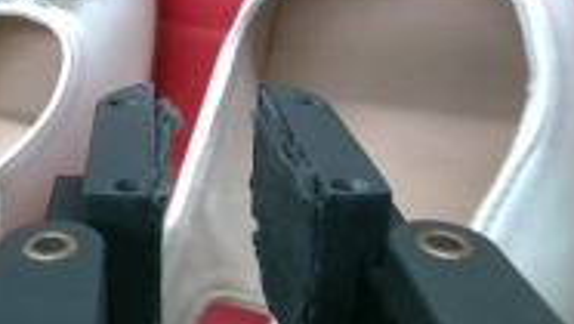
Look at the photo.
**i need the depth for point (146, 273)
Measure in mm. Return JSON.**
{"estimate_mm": 81}

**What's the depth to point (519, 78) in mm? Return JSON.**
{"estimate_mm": 170}

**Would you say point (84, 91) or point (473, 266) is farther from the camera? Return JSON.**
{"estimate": "point (84, 91)"}

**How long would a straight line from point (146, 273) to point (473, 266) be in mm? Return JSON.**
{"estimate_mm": 36}

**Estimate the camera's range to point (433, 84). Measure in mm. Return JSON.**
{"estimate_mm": 177}

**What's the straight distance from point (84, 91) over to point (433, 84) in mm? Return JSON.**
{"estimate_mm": 89}

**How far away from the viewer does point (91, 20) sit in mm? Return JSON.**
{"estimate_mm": 175}

